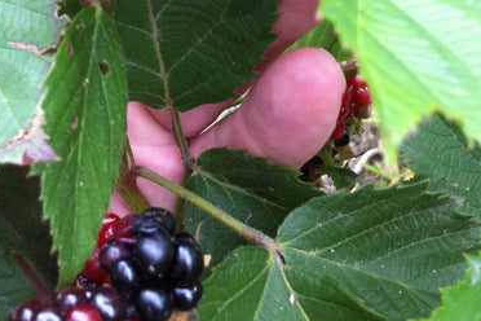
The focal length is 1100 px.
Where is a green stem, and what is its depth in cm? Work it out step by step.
Location: (210, 210)
Endpoints: (136, 166), (277, 249)
Span in the image = √((277 − 136)² + (249 − 166)²) = 164 px
Physical span ≈ 2.5 cm
Distance from the camera = focal length × physical span ÷ span in the image = 1100 × 2.5 ÷ 164 = 16.8 cm
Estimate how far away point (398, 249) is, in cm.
17.0
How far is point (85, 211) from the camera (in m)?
0.15
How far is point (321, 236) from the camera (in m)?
0.17
